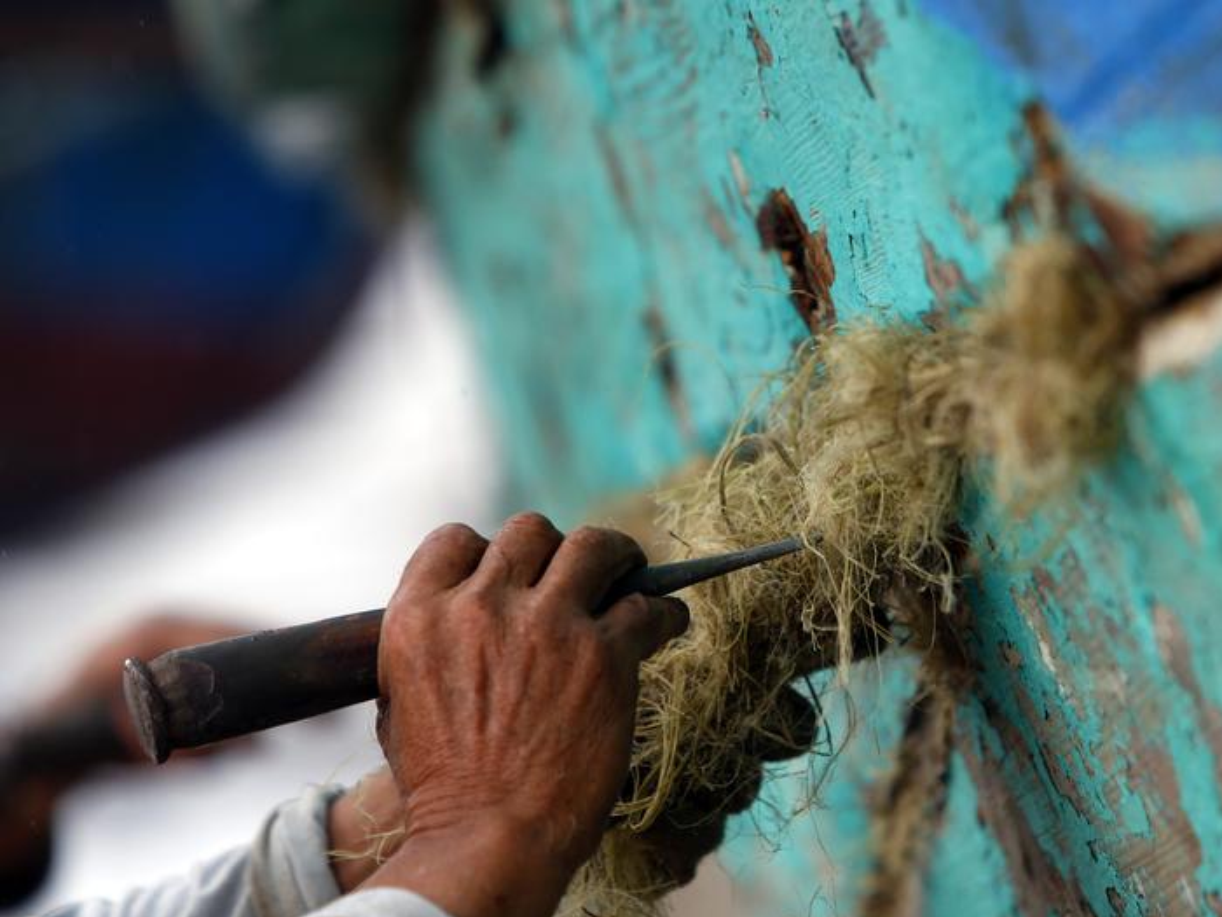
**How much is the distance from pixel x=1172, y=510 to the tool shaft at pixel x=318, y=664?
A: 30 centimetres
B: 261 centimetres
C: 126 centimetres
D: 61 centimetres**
A

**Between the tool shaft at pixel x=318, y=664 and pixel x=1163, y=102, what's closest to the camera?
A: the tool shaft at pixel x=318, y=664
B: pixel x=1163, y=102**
B

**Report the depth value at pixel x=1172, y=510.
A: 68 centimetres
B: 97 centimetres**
A

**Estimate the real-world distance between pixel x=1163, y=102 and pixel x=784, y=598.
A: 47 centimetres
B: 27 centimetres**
B

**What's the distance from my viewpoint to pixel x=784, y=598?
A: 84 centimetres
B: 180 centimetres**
A

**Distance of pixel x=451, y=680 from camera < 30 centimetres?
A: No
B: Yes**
A

